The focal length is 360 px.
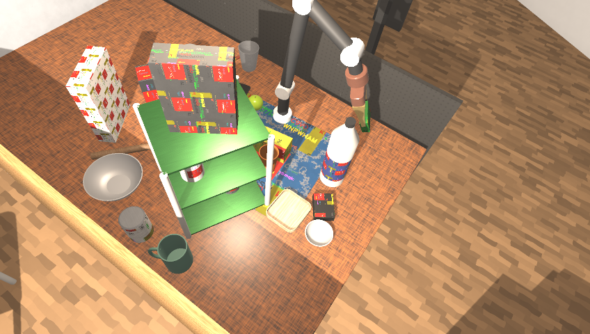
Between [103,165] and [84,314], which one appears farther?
[84,314]

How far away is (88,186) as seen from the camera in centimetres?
113.9

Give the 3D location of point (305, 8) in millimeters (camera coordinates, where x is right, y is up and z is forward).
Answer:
(28, 432, 978)

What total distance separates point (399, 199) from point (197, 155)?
1.680 m

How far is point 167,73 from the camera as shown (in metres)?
0.723

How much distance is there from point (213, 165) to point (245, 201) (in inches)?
8.01

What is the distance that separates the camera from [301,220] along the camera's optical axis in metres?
1.173

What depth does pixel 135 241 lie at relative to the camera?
108.7 cm

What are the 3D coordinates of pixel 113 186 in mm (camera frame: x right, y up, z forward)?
(-601, -66, 1190)

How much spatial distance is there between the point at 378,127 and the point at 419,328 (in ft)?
3.670

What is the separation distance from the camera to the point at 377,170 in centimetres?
133.1

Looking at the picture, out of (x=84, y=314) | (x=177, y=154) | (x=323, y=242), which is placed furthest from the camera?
(x=84, y=314)

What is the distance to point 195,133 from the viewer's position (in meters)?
0.888

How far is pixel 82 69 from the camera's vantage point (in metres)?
1.098

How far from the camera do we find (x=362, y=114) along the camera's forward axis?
115.1cm

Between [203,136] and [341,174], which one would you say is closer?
[203,136]

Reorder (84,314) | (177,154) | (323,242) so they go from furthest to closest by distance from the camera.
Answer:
(84,314), (323,242), (177,154)

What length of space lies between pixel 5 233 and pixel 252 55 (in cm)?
165.9

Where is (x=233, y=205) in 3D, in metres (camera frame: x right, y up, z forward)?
(-0.204, -0.128, 1.189)

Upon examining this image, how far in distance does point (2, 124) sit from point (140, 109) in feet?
2.476

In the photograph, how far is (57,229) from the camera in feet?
6.423

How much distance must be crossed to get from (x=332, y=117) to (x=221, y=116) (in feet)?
2.285

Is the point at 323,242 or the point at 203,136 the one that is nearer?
the point at 203,136
